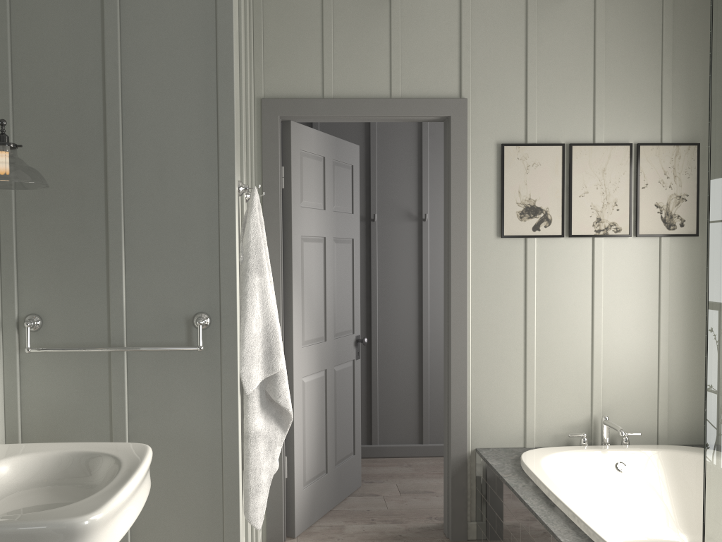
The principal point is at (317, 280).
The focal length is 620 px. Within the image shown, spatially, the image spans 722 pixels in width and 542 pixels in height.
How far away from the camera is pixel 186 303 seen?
204 centimetres

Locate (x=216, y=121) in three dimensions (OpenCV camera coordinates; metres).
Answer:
(-0.33, -0.52, 2.02)

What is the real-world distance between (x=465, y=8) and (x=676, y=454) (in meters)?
2.36

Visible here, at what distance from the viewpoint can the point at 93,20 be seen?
1997 millimetres

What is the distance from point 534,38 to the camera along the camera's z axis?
3.05 m

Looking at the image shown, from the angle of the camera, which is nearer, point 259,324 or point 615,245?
point 259,324

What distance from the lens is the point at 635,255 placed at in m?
3.11

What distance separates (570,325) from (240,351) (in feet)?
6.03

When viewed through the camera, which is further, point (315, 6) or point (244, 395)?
point (315, 6)

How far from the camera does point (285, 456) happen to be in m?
3.16

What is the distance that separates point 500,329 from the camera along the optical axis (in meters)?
3.11

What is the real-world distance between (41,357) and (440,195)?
306 cm

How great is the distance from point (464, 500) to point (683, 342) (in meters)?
1.36

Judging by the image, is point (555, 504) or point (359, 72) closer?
point (555, 504)

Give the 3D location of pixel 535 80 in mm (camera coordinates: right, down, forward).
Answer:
(1071, -983, 3057)

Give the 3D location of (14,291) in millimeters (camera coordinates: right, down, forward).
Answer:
(-977, 36, 2009)

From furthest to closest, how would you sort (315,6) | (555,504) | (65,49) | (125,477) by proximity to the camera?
(315,6)
(555,504)
(65,49)
(125,477)

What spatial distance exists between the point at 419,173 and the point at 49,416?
3.07 metres

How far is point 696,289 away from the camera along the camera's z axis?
313 cm

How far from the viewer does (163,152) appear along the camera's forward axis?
2.02m

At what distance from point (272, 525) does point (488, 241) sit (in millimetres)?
1767

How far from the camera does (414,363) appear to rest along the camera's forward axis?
4424mm

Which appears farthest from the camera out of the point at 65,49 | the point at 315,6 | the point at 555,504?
the point at 315,6
